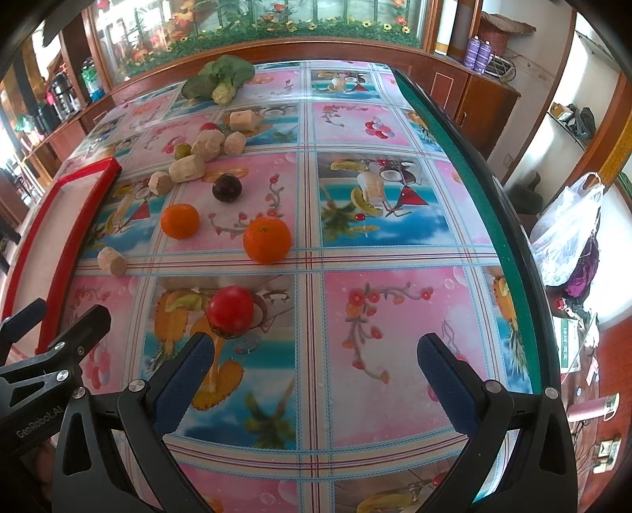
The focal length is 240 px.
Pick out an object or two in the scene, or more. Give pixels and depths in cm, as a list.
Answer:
- dark plum [226, 188]: 20.3 cm
- red tomato [231, 312]: 14.2 cm

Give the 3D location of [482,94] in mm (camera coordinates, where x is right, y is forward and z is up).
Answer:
(898, 812, 901)

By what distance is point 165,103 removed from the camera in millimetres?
365

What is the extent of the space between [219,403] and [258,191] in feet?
0.607

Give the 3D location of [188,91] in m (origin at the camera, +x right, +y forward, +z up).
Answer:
(-0.233, 0.321, 0.319)

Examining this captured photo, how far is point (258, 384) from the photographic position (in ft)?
0.464

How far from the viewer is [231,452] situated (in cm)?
11.4

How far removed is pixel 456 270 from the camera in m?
0.182

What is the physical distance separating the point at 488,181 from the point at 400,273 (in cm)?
18.8

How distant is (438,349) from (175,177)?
0.272 metres

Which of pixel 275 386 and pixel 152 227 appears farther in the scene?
pixel 152 227

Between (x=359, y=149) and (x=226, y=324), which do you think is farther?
(x=359, y=149)

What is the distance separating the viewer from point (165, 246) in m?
0.194

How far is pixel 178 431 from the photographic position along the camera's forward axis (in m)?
0.118

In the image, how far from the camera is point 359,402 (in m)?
0.135

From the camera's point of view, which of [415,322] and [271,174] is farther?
[271,174]

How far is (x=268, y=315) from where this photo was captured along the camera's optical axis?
16.5 centimetres

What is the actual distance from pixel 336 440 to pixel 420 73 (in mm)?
1469
